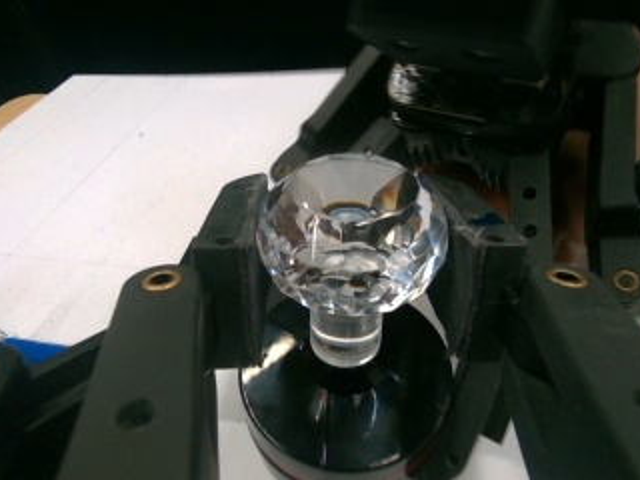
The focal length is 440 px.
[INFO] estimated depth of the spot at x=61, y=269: 272 mm
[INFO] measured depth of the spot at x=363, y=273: 77 mm
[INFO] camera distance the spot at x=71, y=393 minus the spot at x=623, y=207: -34 mm
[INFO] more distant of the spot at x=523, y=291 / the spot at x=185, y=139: the spot at x=185, y=139
